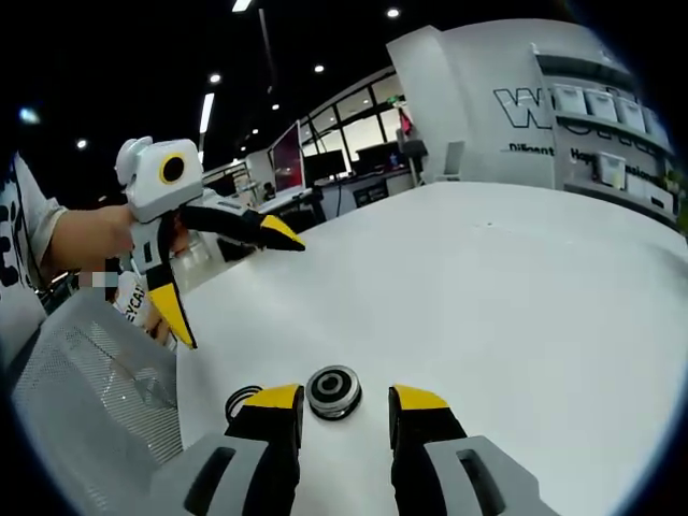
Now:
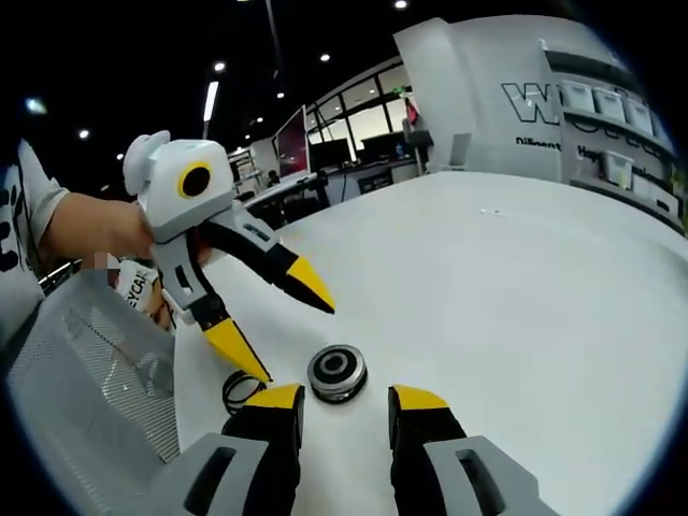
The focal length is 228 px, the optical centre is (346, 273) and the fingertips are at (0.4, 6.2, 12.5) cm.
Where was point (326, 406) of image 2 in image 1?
[324, 423]
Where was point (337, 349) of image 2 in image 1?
[332, 370]
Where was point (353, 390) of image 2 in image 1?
[348, 408]
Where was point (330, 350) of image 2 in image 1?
[326, 371]
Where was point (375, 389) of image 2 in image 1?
[369, 407]
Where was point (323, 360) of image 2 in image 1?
[319, 381]
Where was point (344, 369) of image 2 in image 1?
[339, 389]
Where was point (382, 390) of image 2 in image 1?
[376, 405]
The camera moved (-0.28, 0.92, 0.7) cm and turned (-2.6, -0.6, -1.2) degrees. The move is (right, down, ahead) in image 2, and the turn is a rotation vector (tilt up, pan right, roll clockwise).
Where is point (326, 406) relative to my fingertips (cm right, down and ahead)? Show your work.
Match in image 1: (324, 423)
Lens distortion: too large to triangulate
Depth ≈ 14.2 cm
Right of the camera ≈ -1.4 cm
Down from the camera ≈ 9.4 cm
Offset = (right, down, depth) − fingertips = (-1.4, 9.4, 14.2) − (0.4, 6.2, 12.5) = (-1.8, 3.2, 1.7) cm
Between the fingers? no
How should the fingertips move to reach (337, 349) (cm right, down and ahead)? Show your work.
Match in image 1: (332, 370)
Lens distortion: small
Corrected for the turn = (332, 370) rotated by (2.6, 0.6, 1.2) degrees = (333, 358)
Parallax in y = 358 − 349 = 9 px, too small to triangulate
Depth ≈ 16.4 cm
Right of the camera ≈ -0.7 cm
Down from the camera ≈ 5.7 cm
Offset = (right, down, depth) − fingertips = (-0.7, 5.7, 16.4) − (0.4, 6.2, 12.5) = (-1.1, -0.5, 3.9) cm
Between the fingers? no
